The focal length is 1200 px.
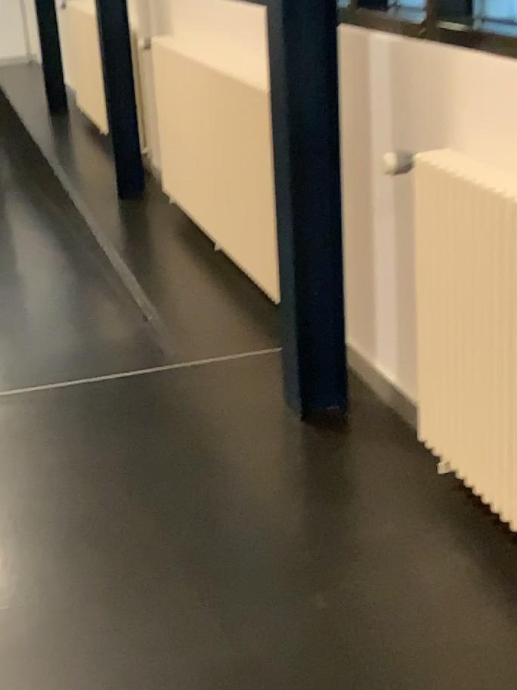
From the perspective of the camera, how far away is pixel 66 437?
348cm

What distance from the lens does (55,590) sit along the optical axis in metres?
2.69

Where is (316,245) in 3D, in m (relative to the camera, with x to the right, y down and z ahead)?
(0.16, -0.28, 3.44)

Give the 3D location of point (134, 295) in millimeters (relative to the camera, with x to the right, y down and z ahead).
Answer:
(-474, -188, 4586)

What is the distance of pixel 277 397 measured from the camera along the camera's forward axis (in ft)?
12.1

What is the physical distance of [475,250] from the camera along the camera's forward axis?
272cm

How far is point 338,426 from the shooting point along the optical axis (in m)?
3.44

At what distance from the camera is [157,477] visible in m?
3.21

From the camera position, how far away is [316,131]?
3.33 meters

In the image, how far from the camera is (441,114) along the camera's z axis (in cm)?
303

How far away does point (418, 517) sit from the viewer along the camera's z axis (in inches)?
115
